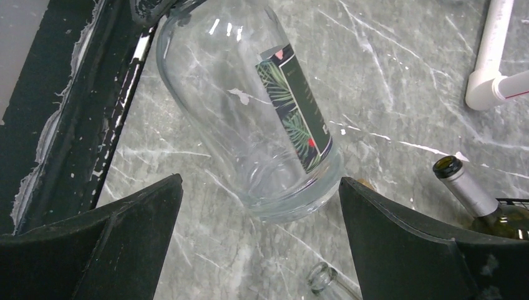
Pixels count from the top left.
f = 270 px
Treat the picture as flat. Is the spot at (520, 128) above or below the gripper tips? above
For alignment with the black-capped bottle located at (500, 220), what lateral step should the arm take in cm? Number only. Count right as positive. +25.1
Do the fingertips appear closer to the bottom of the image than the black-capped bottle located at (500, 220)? no
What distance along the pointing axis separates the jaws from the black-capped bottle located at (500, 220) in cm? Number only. 4.4
